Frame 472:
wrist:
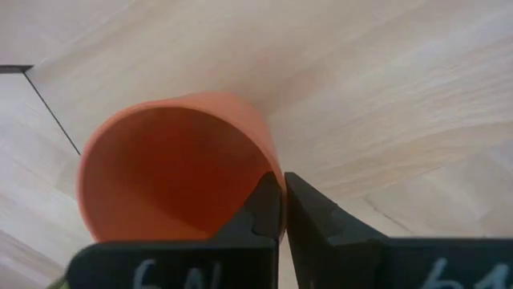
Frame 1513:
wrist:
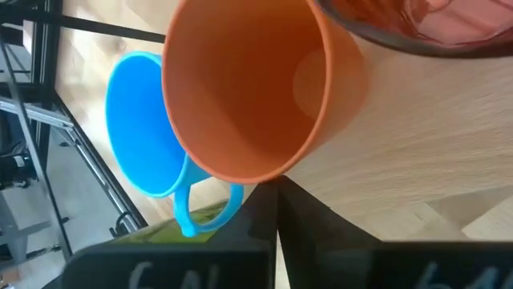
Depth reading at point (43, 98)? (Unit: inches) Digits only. 22.0
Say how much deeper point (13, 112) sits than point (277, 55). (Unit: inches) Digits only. 14.2
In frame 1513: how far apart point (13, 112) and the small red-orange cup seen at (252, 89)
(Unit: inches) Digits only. 23.9
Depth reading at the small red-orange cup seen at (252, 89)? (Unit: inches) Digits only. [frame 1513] 6.3
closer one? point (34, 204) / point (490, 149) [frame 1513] point (490, 149)
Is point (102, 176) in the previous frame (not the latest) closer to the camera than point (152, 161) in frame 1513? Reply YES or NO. YES
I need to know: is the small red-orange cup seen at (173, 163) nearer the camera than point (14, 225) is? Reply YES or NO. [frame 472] YES
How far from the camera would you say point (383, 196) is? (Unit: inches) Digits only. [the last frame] 6.7
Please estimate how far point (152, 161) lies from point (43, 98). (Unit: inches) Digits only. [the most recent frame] 21.6
